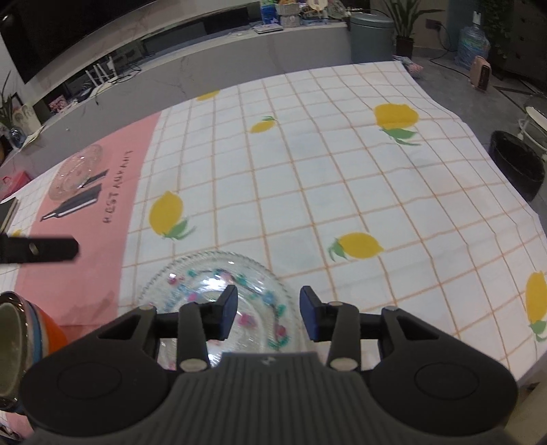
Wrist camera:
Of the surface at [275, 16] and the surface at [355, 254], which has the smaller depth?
The surface at [355, 254]
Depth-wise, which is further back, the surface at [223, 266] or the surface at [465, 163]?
The surface at [465, 163]
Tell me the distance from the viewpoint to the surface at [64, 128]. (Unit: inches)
46.3 inches
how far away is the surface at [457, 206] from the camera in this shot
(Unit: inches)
9.4 inches
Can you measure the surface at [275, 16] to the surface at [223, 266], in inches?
63.8 inches
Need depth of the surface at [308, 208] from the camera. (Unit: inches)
10.5 inches
